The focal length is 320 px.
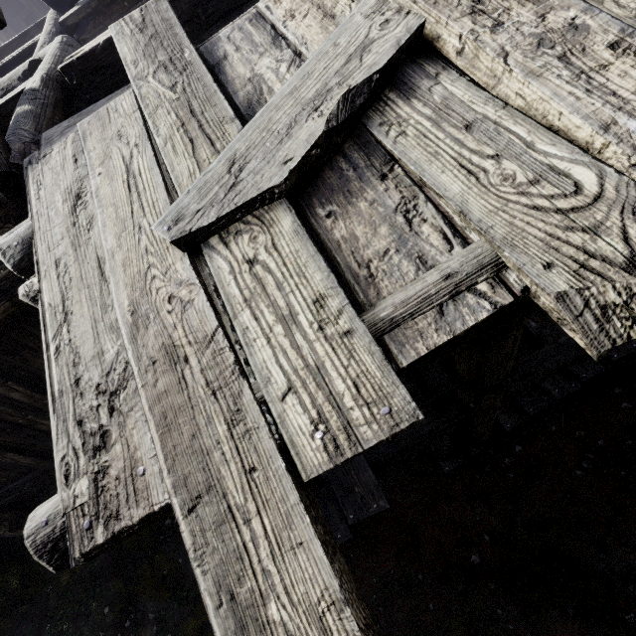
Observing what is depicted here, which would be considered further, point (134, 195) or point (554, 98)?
point (134, 195)

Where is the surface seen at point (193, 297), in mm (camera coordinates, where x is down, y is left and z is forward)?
(-95, 579, 1476)

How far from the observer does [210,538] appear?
3.77 feet

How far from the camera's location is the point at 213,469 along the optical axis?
3.99 feet

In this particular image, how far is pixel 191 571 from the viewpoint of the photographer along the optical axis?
5.59 m

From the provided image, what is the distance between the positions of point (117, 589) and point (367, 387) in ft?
25.1

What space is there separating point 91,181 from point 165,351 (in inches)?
54.6

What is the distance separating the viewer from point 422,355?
3.79 feet

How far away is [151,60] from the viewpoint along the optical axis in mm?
2133

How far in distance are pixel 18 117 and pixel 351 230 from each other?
11.8ft

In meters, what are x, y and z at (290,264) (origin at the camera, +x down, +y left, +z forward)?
(-0.23, 0.12, 1.36)

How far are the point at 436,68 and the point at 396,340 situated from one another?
1.37 metres

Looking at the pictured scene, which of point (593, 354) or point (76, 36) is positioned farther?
point (76, 36)

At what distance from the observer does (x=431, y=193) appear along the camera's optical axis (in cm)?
135

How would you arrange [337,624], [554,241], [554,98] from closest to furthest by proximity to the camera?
[337,624] → [554,241] → [554,98]

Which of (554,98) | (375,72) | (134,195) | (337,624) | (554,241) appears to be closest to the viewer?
(337,624)

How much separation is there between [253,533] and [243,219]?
1.29 m

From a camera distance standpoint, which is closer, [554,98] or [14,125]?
[554,98]

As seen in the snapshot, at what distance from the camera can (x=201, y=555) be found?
45.2 inches

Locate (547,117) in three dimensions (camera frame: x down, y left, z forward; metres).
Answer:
(-0.79, -0.90, 1.25)

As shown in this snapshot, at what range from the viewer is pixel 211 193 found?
1.57 m

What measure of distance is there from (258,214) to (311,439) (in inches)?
40.0

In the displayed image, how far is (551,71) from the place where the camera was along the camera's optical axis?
125cm
